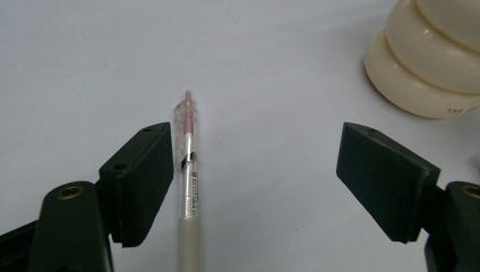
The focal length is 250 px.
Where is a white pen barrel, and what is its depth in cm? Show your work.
Location: (189, 223)
Edge pixels: (179, 244), (198, 244)
Span in the image = 198 - 179 = 19 px
Physical span ≈ 1.1 cm
Distance from the camera = focal length * physical span / span in the image = 250 * 1.1 / 19 = 14.5 cm
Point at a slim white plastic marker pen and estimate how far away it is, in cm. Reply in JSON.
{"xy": [186, 112], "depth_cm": 17.8}
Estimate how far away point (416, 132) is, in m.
0.201
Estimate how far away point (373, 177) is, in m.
0.086
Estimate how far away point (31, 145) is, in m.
0.161
